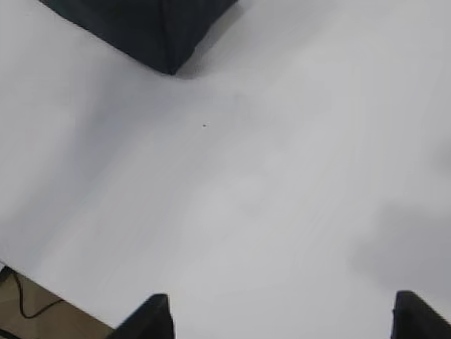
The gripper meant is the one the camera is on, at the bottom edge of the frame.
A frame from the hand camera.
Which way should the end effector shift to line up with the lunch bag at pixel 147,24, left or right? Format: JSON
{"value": "left"}
